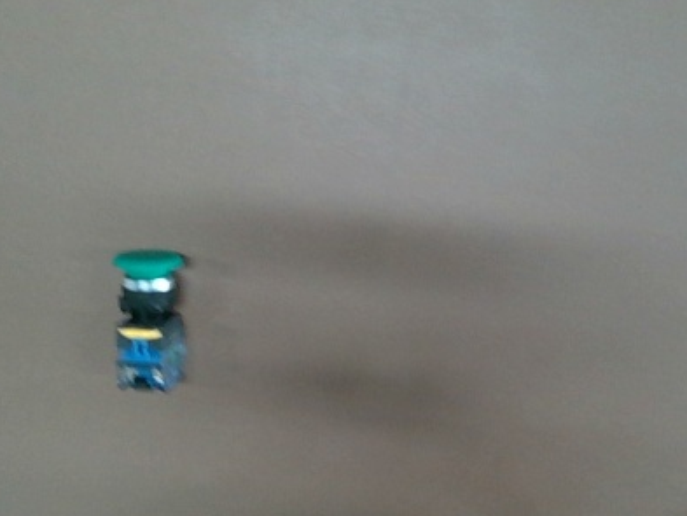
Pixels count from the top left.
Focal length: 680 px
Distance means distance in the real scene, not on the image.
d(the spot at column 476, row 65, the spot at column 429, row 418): 0.21m
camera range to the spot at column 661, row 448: 0.41m
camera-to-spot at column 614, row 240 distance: 0.39m
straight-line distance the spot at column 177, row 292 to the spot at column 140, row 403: 0.08m
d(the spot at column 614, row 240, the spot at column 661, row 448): 0.14m
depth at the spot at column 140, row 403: 0.43m
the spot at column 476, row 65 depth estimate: 0.38m
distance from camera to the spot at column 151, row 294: 0.39m
